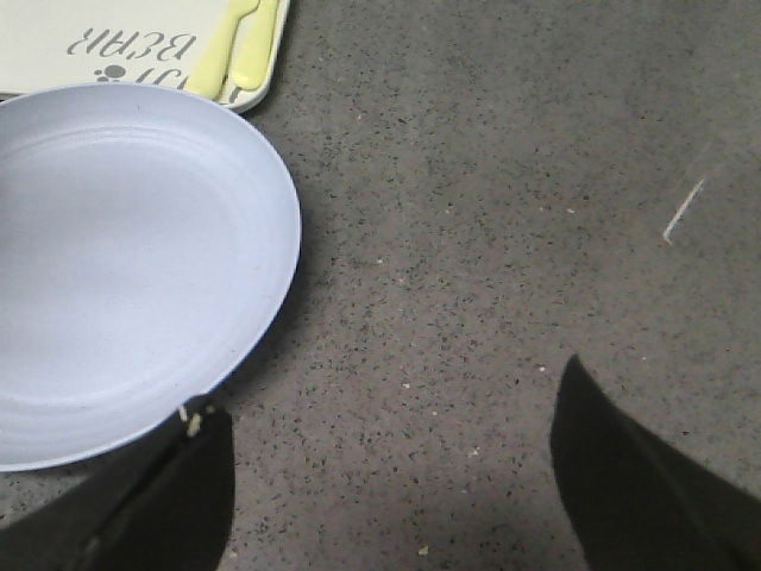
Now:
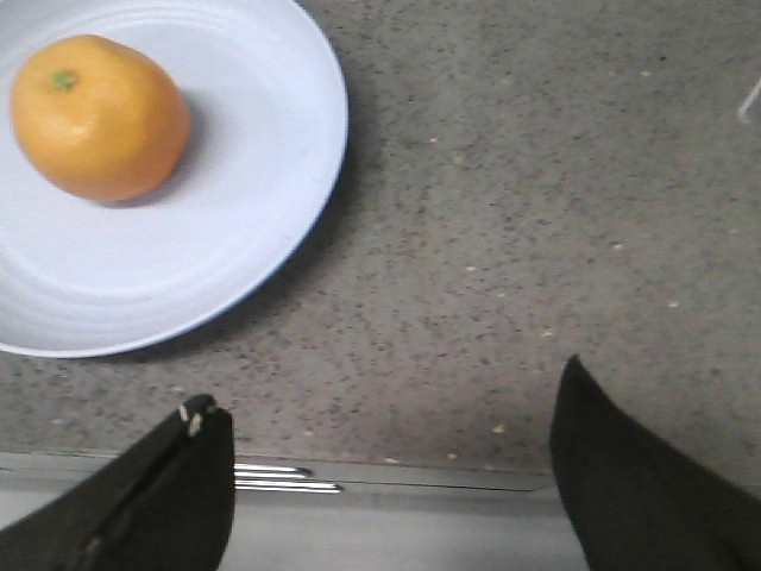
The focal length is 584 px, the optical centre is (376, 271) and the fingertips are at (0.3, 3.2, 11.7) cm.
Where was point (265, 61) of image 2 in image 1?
[228, 181]
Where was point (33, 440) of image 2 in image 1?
out of view
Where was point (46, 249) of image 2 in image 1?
out of view
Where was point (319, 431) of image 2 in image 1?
[244, 552]
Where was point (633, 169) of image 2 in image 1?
[557, 297]
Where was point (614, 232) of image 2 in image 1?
[539, 355]
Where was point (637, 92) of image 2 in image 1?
[563, 227]
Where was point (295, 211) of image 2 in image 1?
[243, 324]
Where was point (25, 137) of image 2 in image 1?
out of view
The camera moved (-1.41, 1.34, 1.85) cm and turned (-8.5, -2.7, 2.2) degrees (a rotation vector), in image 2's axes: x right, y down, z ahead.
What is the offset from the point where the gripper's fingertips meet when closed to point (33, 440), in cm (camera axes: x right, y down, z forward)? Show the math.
In image 1: out of view, so can't triangulate
Depth ≈ 25.3 cm
Right of the camera ≈ -14.7 cm
Down from the camera ≈ 7.2 cm
From the fingertips = (right, down, depth) − fingertips = (-14.7, 7.2, 25.3) − (0.3, 3.2, 11.7) = (-15.0, 4.0, 13.6) cm
Between the fingers? no
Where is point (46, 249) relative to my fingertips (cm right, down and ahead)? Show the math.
In image 1: out of view, so can't triangulate
Depth ≈ 28.9 cm
Right of the camera ≈ -16.1 cm
Down from the camera ≈ -1.1 cm
From the fingertips = (right, down, depth) − fingertips = (-16.1, -1.1, 28.9) − (0.3, 3.2, 11.7) = (-16.4, -4.3, 17.2) cm
Between the fingers? no
